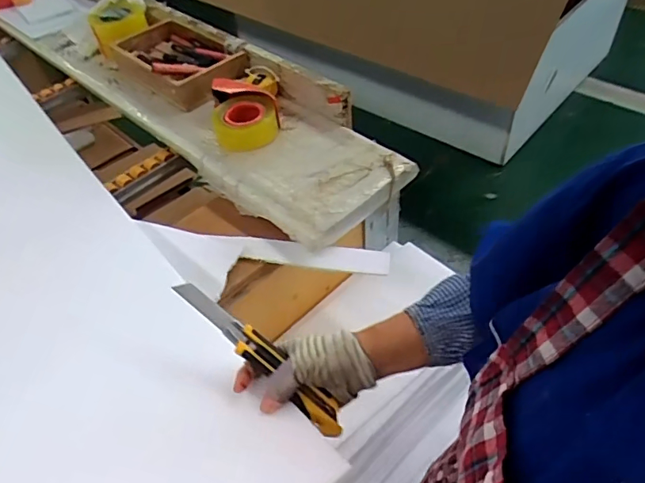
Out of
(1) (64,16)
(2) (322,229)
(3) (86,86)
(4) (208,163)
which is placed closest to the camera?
(2) (322,229)

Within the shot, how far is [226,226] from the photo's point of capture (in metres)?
0.83

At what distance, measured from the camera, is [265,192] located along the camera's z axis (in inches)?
31.78

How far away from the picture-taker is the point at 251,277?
0.77 meters

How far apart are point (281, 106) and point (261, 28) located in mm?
1606

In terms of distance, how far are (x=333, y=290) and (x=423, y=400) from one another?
261mm

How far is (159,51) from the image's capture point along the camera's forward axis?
1091mm

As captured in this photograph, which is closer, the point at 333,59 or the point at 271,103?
the point at 271,103

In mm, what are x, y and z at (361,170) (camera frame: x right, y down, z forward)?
(67, -121, 838)

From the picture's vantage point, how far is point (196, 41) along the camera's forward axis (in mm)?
1086

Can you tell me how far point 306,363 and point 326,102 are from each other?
0.59 metres

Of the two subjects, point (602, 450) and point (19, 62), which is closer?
point (602, 450)

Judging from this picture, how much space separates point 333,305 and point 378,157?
28.8 cm

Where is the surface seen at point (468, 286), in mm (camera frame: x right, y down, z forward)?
(141, 43, 474)

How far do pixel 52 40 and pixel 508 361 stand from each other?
1.29m

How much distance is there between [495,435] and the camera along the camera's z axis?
11.70 inches

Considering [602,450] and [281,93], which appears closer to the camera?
[602,450]

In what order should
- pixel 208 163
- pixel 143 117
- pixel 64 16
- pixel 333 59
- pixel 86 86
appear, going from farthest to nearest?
1. pixel 333 59
2. pixel 64 16
3. pixel 86 86
4. pixel 143 117
5. pixel 208 163

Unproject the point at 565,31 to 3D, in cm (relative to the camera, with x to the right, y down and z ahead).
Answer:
(118.6, -102.7, 240.1)

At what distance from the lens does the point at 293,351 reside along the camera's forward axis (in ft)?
1.58

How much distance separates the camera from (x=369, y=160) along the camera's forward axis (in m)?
0.86

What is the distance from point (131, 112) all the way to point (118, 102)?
0.147 ft

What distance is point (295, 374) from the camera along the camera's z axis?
17.94 inches
